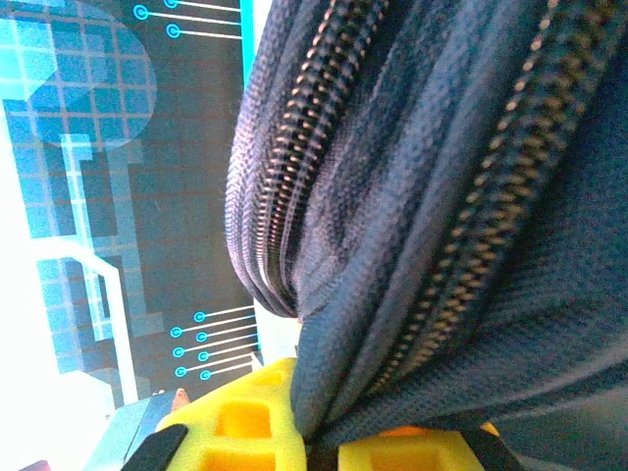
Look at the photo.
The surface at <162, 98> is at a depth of 54 centimetres.
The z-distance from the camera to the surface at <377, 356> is 6 centimetres.
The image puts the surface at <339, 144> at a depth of 6 centimetres.
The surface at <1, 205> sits 48 centimetres from the camera.
